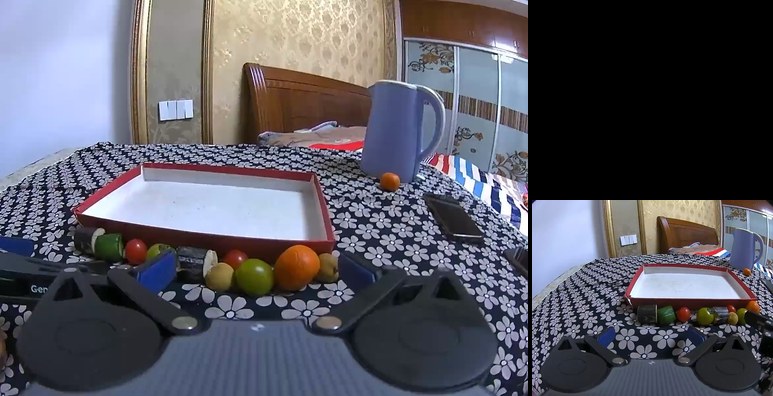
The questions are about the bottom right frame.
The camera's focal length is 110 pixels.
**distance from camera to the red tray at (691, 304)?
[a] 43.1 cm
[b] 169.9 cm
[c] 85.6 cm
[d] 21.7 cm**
[d]

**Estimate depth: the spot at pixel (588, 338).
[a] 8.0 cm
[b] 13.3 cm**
[a]

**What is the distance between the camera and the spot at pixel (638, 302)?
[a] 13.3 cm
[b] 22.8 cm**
[b]

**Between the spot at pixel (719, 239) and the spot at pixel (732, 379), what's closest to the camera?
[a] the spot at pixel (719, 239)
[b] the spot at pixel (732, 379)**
[b]

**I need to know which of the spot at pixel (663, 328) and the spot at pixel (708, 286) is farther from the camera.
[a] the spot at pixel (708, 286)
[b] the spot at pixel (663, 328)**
[a]

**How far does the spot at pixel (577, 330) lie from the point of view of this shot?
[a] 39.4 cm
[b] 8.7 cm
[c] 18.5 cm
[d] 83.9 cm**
[c]

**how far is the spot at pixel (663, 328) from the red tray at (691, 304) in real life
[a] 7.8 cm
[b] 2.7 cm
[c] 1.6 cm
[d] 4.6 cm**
[a]

